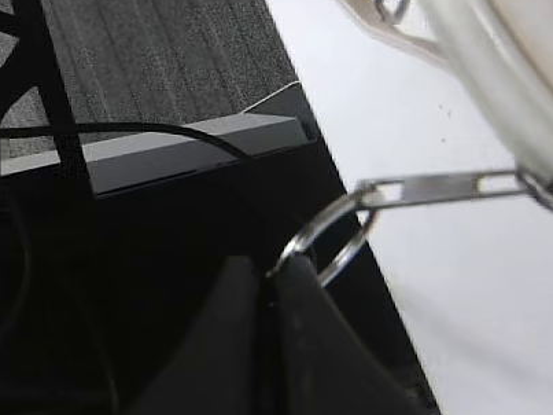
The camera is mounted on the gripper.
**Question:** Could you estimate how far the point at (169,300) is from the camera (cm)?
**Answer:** 49.3 cm

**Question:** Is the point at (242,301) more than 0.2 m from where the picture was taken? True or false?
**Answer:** false

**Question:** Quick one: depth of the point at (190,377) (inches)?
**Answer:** 3.3 in

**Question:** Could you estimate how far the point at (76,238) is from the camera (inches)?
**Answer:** 18.8 in

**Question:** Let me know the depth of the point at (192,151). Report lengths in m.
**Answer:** 0.739 m

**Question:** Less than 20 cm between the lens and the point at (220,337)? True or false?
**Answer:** true

